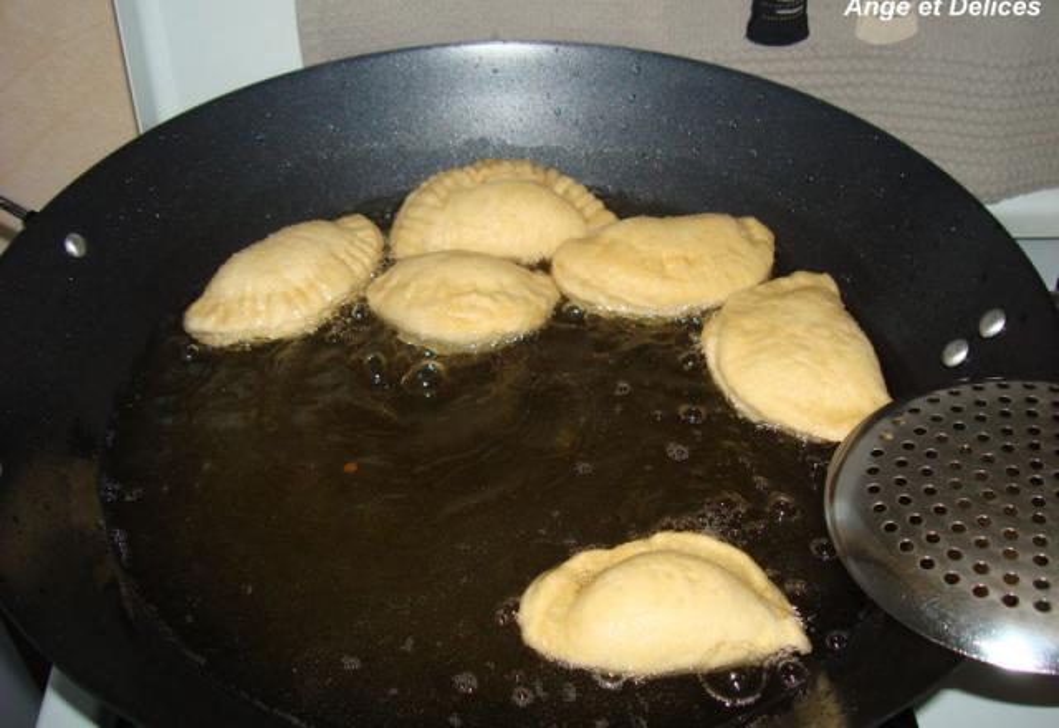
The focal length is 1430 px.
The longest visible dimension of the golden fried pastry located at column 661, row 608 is 3.8 inches.
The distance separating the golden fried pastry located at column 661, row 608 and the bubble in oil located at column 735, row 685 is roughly 1.5 inches.
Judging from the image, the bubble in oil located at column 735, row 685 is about 0.9 inches long.
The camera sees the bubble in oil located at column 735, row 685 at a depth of 19.6 inches.
